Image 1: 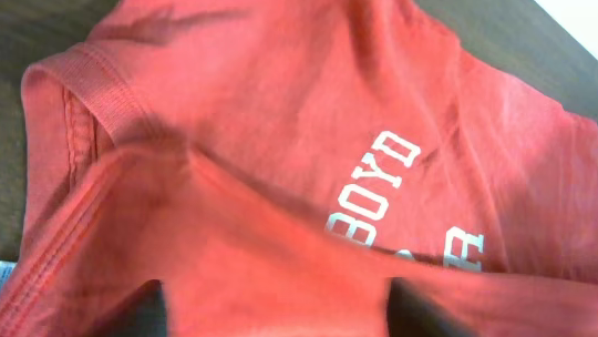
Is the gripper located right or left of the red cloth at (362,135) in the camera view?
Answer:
left
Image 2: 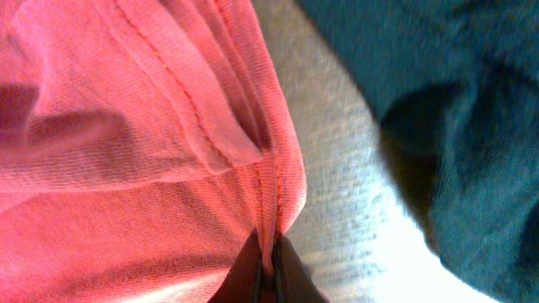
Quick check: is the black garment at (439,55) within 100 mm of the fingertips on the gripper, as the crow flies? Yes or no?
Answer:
yes
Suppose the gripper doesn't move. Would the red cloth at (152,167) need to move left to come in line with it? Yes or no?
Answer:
no
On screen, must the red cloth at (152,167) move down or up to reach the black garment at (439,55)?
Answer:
up
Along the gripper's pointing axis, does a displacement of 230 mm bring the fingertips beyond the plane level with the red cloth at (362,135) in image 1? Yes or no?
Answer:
yes
